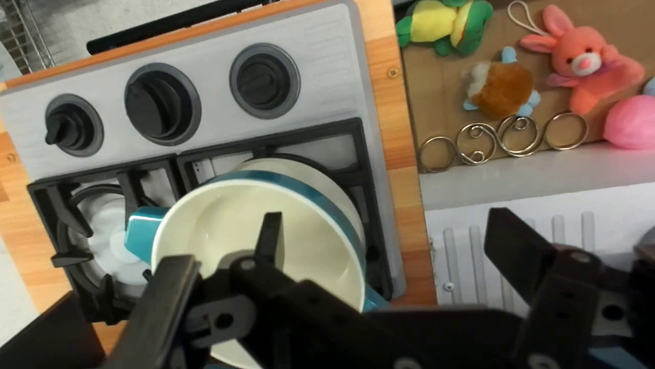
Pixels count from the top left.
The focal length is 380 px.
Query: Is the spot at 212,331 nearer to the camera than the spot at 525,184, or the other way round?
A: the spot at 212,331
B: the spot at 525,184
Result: A
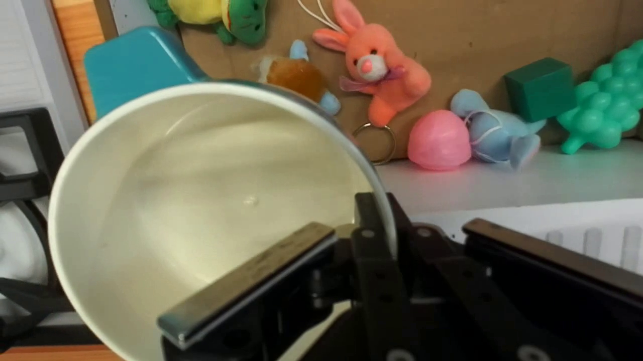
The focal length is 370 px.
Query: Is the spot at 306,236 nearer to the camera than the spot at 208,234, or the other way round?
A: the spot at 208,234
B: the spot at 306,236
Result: B
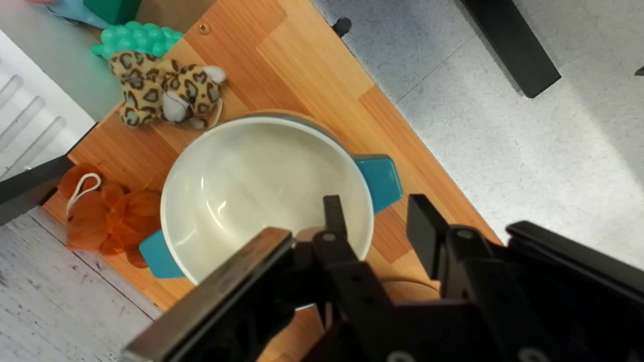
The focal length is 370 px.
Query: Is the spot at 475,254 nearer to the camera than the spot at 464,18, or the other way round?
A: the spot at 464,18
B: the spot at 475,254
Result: B
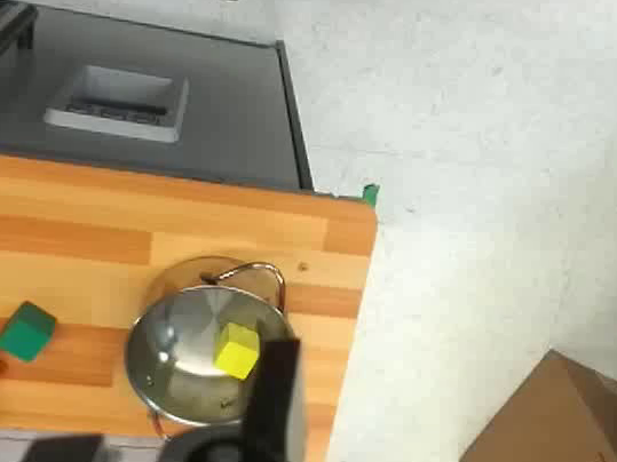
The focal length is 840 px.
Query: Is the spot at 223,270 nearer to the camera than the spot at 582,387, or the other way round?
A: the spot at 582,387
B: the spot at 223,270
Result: B
